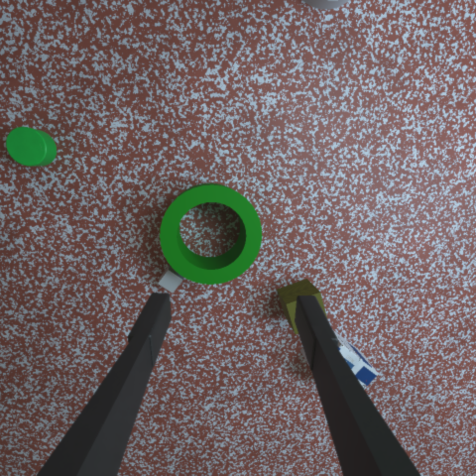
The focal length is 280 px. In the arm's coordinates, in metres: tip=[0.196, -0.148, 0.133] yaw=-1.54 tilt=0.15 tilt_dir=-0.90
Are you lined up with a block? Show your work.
Block: pixel (291, 296)
Going straight down, the gripper lands at: (212, 224)
Gap right in the image ~ 0.097 m
Gap up in the image ~ -0.087 m
Image right, in the arm's axes = (cos(yaw), sin(yaw)) = (cos(-1.54), sin(-1.54)) = (0.031, -1.000)
Image up, in the arm's axes = (-sin(yaw), cos(yaw)) = (1.000, 0.031)
Move = gap right * image right + gap up * image up = 0.097 * (0.031, -1.000) + (-0.087) * (1.000, 0.031) = (-0.084, -0.100) m
Target = tip + move = (0.196, -0.148) + (-0.084, -0.100) = (0.112, -0.248) m
Length of the move = sqrt((-0.084)**2 + (-0.100)**2) = 0.131 m
Lined up (within 0.02 m)? 0.131 >= 0.02, so no
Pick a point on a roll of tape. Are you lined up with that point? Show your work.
Roll of tape: pixel (217, 264)
Going straight down, the gripper lands at: (212, 224)
Gap right in the image ~ 0.005 m
Gap up in the image ~ -0.042 m
Image right, in the arm's axes = (cos(yaw), sin(yaw)) = (cos(-1.54), sin(-1.54)) = (0.031, -1.000)
Image up, in the arm's axes = (-sin(yaw), cos(yaw)) = (1.000, 0.031)
Move = gap right * image right + gap up * image up = 0.005 * (0.031, -1.000) + (-0.042) * (1.000, 0.031) = (-0.042, -0.006) m
Target = tip + move = (0.196, -0.148) + (-0.042, -0.006) = (0.154, -0.154) m
Length of the move = sqrt((-0.042)**2 + (-0.006)**2) = 0.042 m
Lined up (within 0.02 m)? 0.042 >= 0.02, so no
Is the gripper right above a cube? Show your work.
Cube: pixel (170, 279)
Going straight down, the gripper lands at: (212, 224)
Gap right in the image ~ -0.053 m
Gap up in the image ~ -0.063 m
Image right, in the arm's axes = (cos(yaw), sin(yaw)) = (cos(-1.54), sin(-1.54)) = (0.031, -1.000)
Image up, in the arm's axes = (-sin(yaw), cos(yaw)) = (1.000, 0.031)
Move = gap right * image right + gap up * image up = -0.053 * (0.031, -1.000) + (-0.063) * (1.000, 0.031) = (-0.065, 0.051) m
Target = tip + move = (0.196, -0.148) + (-0.065, 0.051) = (0.131, -0.097) m
Length of the move = sqrt((-0.065)**2 + 0.051**2) = 0.083 m
Lined up (within 0.02 m)? 0.083 >= 0.02, so no
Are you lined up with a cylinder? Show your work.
Cylinder: pixel (31, 147)
Going straight down, the gripper lands at: (212, 224)
Gap right in the image ~ -0.187 m
Gap up in the image ~ 0.087 m
Image right, in the arm's axes = (cos(yaw), sin(yaw)) = (cos(-1.54), sin(-1.54)) = (0.031, -1.000)
Image up, in the arm's axes = (-sin(yaw), cos(yaw)) = (1.000, 0.031)
Move = gap right * image right + gap up * image up = -0.187 * (0.031, -1.000) + 0.087 * (1.000, 0.031) = (0.081, 0.190) m
Target = tip + move = (0.196, -0.148) + (0.081, 0.190) = (0.277, 0.042) m
Length of the move = sqrt(0.081**2 + 0.190**2) = 0.207 m
Lined up (within 0.02 m)? 0.207 >= 0.02, so no
